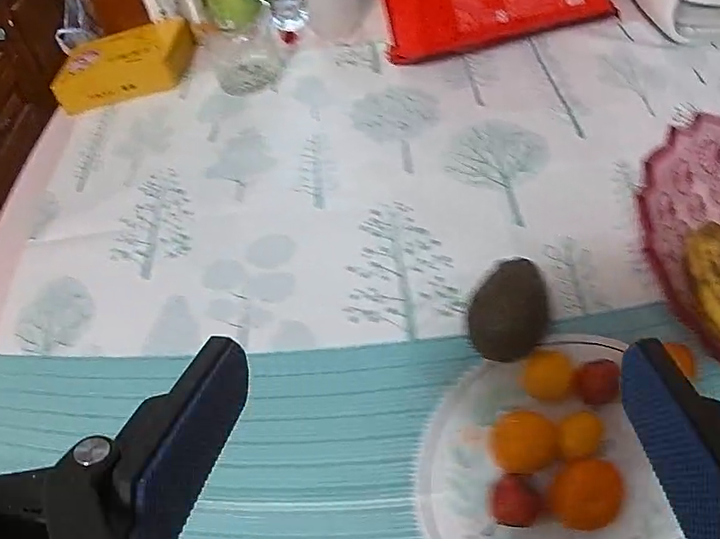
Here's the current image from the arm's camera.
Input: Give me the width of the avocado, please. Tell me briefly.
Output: Roughly 53 mm.
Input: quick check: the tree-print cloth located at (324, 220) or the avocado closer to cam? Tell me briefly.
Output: The avocado, I think.
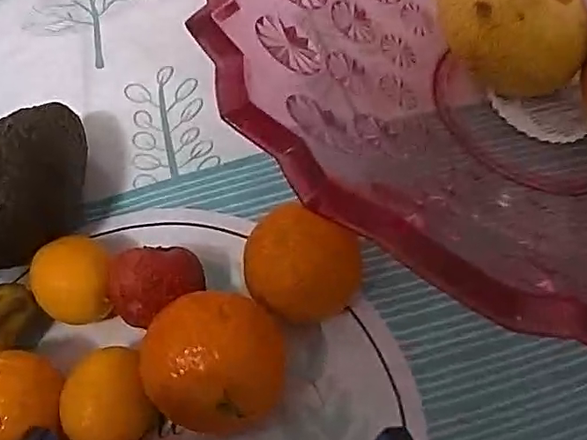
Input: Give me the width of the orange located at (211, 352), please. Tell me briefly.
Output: Roughly 43 mm.
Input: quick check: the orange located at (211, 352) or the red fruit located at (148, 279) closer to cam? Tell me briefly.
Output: The orange, I think.
